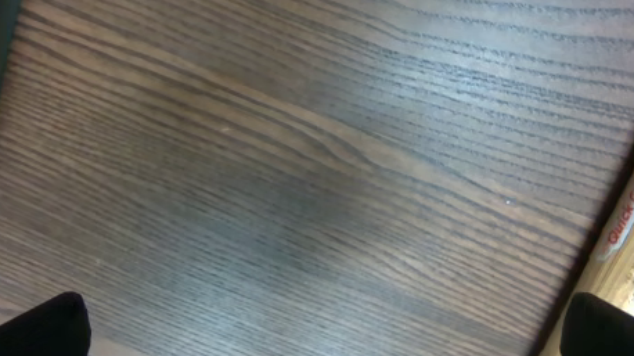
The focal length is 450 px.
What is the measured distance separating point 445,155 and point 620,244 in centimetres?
9.1

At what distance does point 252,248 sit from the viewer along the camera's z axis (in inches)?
9.35

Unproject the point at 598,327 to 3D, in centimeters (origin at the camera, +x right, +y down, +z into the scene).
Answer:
(4.9, 2.6, 7.9)

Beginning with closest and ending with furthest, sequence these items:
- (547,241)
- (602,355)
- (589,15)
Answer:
1. (602,355)
2. (589,15)
3. (547,241)

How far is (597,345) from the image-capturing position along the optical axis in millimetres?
78

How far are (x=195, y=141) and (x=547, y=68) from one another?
0.569 ft

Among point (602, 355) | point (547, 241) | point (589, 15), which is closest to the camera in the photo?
point (602, 355)

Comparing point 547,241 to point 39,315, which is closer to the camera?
point 39,315

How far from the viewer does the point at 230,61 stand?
21.5cm

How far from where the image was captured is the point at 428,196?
22.6 centimetres

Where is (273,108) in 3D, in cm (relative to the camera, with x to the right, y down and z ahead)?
(-2.1, -3.4, 21.9)

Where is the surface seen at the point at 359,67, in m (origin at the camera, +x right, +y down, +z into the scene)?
(0.020, -0.053, 0.213)

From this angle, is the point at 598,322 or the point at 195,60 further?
the point at 195,60

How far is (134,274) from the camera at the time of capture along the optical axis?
244 millimetres

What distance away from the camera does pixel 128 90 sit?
8.67 inches

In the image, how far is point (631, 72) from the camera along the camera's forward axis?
208mm

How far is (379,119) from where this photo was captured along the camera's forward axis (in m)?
0.22

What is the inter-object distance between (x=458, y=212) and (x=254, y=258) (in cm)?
10.8

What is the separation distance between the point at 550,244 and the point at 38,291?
0.28 meters

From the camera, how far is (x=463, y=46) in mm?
208

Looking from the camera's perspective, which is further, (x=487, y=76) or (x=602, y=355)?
(x=487, y=76)

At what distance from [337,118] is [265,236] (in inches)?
2.81
